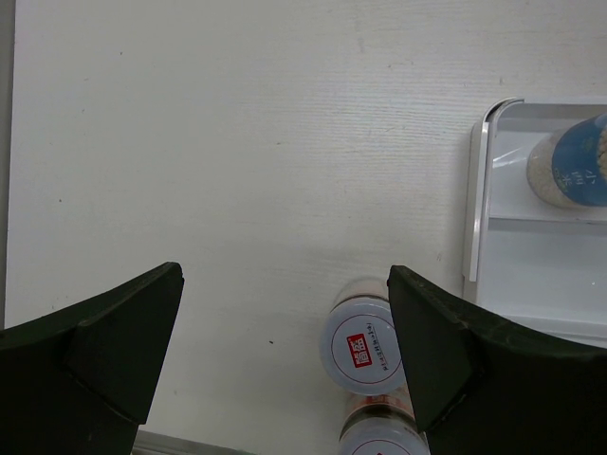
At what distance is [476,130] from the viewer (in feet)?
0.94

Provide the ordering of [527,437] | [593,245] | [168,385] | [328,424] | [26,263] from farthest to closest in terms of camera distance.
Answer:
[26,263], [168,385], [328,424], [593,245], [527,437]

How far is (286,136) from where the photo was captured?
0.34 meters

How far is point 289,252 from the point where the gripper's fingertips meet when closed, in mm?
190

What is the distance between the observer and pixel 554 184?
0.830 ft

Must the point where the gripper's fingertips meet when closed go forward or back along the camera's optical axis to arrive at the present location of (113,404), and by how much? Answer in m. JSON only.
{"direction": "back", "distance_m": 0.052}

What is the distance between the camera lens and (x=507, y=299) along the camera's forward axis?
0.30 metres

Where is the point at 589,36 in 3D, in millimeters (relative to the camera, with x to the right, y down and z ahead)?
(227, -151, 286)

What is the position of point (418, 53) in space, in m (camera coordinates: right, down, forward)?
(0.103, -0.150, 0.312)

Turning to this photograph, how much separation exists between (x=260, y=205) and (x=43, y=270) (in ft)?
0.84

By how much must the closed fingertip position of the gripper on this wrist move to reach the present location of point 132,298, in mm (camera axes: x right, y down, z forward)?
(-42, 3, -42)

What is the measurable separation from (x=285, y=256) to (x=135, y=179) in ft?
0.56

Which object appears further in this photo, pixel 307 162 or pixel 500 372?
pixel 307 162

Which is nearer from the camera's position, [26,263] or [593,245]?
[593,245]

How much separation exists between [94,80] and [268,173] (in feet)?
0.70

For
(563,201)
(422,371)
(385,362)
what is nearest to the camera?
(422,371)

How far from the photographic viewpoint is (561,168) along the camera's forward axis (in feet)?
0.78

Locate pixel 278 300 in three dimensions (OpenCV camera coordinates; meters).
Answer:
(-0.017, 0.064, 0.343)

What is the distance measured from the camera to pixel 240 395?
35.3 centimetres

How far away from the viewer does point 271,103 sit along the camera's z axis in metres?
0.34

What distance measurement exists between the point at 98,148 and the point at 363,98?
10.61 inches

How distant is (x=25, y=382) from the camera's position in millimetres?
66

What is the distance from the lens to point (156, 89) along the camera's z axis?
36.4 centimetres

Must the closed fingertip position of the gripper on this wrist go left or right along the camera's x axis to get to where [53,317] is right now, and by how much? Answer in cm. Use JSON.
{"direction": "left", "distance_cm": 5.5}

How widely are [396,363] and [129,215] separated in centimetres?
28.8

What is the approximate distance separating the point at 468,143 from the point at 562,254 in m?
0.11

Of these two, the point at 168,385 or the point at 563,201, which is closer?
the point at 563,201
